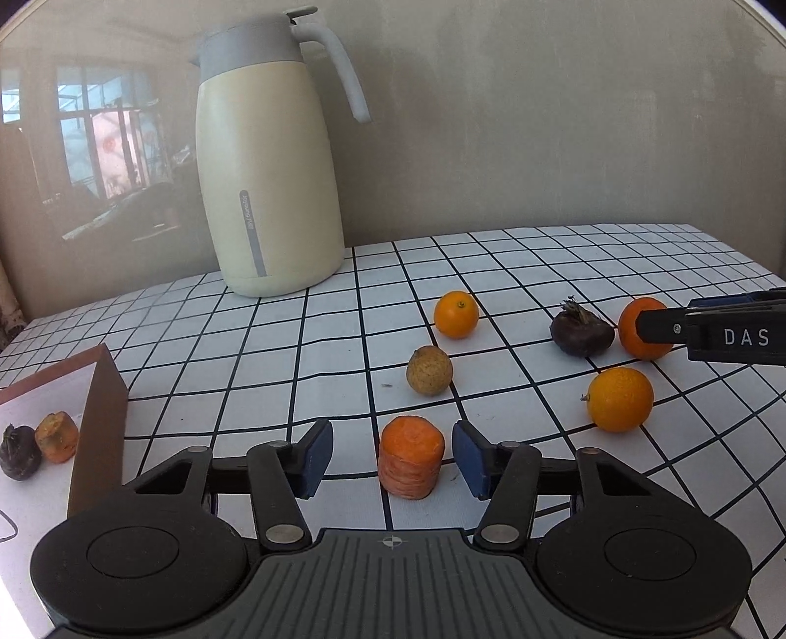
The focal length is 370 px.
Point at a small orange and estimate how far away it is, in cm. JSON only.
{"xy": [457, 313], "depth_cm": 23.5}
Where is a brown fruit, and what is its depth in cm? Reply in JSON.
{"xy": [430, 369], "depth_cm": 19.8}
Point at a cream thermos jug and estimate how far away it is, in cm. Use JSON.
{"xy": [263, 147], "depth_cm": 26.4}
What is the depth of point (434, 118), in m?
0.386
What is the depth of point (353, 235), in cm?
45.3
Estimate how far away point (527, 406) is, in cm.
19.2
